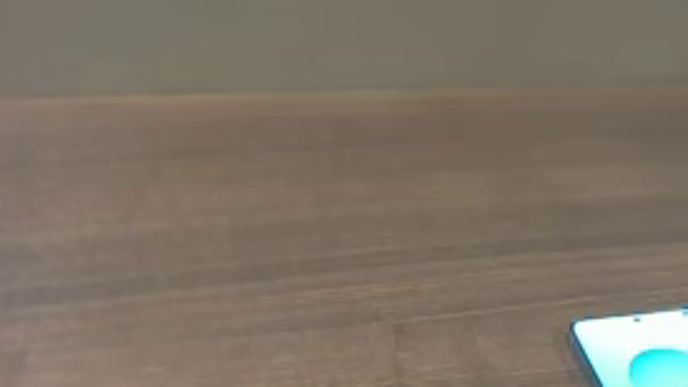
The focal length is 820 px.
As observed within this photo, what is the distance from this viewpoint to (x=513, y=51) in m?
0.628

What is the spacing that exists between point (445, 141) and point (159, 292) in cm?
23.0

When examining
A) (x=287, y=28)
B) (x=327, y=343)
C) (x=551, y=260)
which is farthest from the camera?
(x=287, y=28)

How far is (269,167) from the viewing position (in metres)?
0.525

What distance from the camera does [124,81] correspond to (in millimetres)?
611

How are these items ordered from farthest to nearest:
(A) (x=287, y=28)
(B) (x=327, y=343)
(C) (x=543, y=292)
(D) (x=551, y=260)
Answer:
(A) (x=287, y=28) → (D) (x=551, y=260) → (C) (x=543, y=292) → (B) (x=327, y=343)

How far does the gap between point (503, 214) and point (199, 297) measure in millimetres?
180

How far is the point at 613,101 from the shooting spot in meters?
0.618

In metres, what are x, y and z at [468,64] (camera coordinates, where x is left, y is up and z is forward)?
(-0.098, 0.101, 0.629)

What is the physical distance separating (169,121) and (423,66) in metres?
0.194

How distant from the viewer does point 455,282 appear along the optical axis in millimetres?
419

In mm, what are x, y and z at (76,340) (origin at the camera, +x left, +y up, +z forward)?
(119, -66, 383)

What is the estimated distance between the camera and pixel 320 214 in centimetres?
47.4

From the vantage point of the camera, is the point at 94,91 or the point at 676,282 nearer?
the point at 676,282

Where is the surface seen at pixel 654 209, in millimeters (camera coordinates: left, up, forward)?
(-190, -10, 480)

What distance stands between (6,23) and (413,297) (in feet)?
1.177

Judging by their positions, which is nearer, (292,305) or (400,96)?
(292,305)

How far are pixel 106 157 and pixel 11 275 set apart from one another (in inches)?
4.97

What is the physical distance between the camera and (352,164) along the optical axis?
526 millimetres

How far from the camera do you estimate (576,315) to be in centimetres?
39.5

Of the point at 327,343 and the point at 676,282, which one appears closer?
the point at 327,343

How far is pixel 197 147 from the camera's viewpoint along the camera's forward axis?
544 mm

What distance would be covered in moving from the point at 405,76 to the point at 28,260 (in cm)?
31.0
